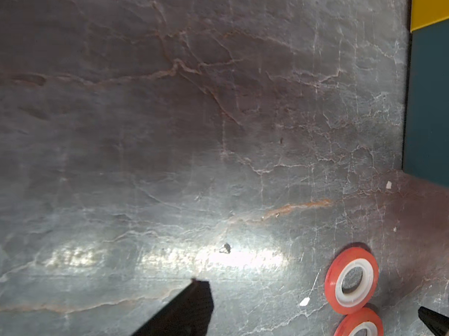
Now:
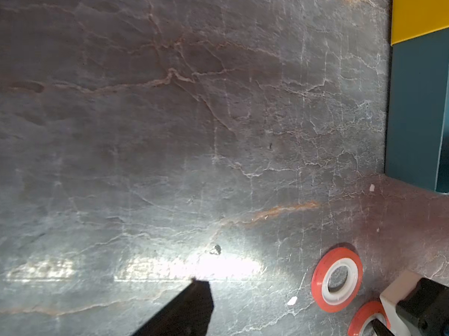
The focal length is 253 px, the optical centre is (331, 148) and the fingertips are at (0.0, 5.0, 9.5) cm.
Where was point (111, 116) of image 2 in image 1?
[115, 109]
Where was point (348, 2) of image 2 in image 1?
out of view
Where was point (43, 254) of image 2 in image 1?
[50, 251]
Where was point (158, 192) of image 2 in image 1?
[166, 188]
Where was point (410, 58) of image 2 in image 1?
[433, 44]
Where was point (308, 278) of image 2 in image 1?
[321, 278]
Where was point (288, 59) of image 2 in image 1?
[300, 48]
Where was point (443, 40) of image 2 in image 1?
out of view
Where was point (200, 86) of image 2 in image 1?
[207, 77]
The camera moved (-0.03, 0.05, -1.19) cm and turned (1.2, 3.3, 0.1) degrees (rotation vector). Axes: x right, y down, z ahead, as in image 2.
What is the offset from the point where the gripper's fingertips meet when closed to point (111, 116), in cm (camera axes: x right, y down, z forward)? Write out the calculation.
In image 1: (115, 109)
Lens distortion: small
With the camera's turn undone = (115, 109) rotated by (-1.2, -3.3, -0.1) degrees = (89, 113)
Shift in x = 89 - 111 = -22 px
Pixels from centre = 89 - 331 = -242 px
Depth = (focal length * move right - pixels from centre * move ahead) / shift = (253 * (-0.03) - (-242) * (-1.19)) / (-22) = (-7.59 - 287.98) / (-22) = -295.57 / (-22) = 13.4 cm
Right of the camera = (x - centre x) * depth / focal length = (111 - 331) * 13.4 / 253 = -11.7 cm
Down from the camera = (y - centre y) * depth / focal length = (116 - 148) * 13.4 / 253 = -1.7 cm
Offset = (right, down, depth) - fingertips = (-11.7, -1.7, 13.4) - (0.0, 5.0, 9.5) = (-11.7, -6.7, 3.9) cm
Between the fingers? no
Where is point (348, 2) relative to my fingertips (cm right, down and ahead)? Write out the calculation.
In image 1: out of view, so can't triangulate
Depth: about 21.1 cm
Right of the camera: about 1.4 cm
Down from the camera: about -11.4 cm
Offset = (right, down, depth) - fingertips = (1.4, -11.4, 21.1) - (0.0, 5.0, 9.5) = (1.4, -16.4, 11.6) cm
Between the fingers? no
